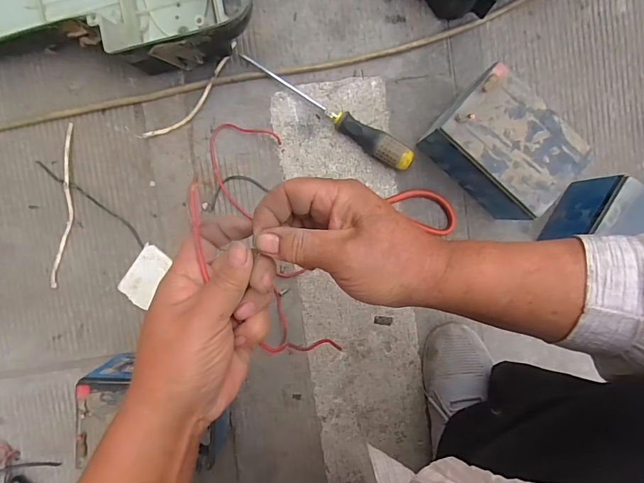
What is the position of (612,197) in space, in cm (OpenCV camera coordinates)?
(32.7, -4.9, 44.7)

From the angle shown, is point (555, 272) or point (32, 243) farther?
point (32, 243)

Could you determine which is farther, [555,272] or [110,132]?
[110,132]

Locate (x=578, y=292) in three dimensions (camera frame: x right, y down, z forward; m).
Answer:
(0.149, 0.030, 0.231)

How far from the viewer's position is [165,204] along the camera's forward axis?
0.526m

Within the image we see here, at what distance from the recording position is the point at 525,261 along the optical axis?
238 millimetres

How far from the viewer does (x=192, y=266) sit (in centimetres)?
25.8

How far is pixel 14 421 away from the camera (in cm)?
53.6

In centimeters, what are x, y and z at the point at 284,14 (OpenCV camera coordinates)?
(-5.0, -29.8, 52.3)

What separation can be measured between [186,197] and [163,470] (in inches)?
14.27

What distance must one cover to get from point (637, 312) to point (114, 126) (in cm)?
57.7

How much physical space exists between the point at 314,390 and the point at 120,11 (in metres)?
0.540

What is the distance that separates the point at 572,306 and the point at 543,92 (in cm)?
41.1

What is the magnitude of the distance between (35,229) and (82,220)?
63mm

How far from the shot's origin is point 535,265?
23.7 centimetres

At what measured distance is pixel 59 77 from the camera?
20.54 inches

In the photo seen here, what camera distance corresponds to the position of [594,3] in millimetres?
530

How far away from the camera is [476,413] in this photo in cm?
47.1

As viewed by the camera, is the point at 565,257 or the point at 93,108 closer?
the point at 565,257

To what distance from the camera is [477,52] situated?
52.8cm

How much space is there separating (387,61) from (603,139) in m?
0.312
